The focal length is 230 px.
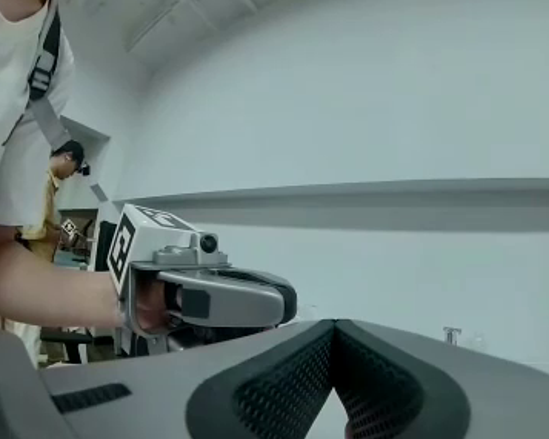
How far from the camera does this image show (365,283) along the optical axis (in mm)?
851

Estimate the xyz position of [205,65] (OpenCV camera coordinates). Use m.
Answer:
(-0.633, -1.255, 1.750)

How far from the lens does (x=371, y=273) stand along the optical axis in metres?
0.843

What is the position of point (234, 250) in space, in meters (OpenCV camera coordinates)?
(-0.222, 0.173, 1.311)

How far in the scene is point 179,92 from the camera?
6.206 feet

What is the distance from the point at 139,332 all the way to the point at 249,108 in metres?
1.281

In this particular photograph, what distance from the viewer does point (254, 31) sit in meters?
1.473

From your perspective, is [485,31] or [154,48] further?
[154,48]

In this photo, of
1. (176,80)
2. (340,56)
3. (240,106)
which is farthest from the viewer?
(176,80)

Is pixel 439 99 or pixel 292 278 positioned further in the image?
pixel 292 278

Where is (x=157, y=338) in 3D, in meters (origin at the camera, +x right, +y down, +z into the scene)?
(-0.104, 0.100, 0.189)

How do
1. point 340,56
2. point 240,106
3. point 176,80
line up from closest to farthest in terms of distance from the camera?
point 340,56, point 240,106, point 176,80

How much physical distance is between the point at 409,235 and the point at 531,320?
1.834 feet

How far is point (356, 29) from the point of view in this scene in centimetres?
93.8

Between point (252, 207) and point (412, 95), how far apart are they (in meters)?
0.951

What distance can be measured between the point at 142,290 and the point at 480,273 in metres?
0.920

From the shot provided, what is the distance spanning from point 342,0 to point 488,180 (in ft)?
4.531

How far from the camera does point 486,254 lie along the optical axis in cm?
58.7

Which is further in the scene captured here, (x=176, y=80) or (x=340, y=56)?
(x=176, y=80)

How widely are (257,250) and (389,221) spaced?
0.676 metres

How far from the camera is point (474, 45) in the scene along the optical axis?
572mm

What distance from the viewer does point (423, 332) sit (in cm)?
67.6

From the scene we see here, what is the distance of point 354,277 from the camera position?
88.2 cm
